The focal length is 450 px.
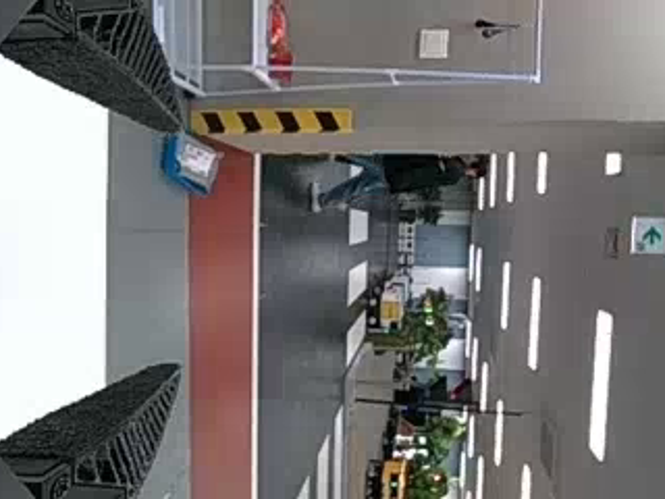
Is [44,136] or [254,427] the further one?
[254,427]

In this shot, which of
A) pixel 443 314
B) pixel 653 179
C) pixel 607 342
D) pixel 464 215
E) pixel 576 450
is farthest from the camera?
pixel 464 215

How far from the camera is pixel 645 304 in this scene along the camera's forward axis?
3.064 metres

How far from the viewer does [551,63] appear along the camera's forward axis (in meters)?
1.859

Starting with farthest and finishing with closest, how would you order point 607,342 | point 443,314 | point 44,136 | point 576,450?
point 443,314
point 576,450
point 607,342
point 44,136

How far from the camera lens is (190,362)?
2340mm

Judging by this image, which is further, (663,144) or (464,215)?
(464,215)

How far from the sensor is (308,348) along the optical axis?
4701 mm

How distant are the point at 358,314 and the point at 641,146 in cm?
621.1

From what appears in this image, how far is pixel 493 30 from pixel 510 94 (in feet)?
0.943

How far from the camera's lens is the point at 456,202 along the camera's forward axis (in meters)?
13.365

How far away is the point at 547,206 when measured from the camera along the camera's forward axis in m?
5.772

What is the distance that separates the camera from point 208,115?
2.223 meters

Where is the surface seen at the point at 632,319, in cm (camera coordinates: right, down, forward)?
(227.0, 52.8, 325.0)

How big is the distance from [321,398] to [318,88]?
418.8 cm

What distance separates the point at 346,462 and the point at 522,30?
6.747 m

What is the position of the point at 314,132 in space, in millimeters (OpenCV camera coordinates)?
(-82, -563, 2165)

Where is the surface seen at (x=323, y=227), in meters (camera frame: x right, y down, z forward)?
(-0.101, -0.252, 5.223)

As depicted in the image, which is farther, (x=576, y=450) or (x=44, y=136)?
(x=576, y=450)

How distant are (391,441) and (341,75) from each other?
11295 mm

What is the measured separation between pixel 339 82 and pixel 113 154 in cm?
99.7

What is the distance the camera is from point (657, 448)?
2.814m

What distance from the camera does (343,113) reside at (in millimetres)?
2079
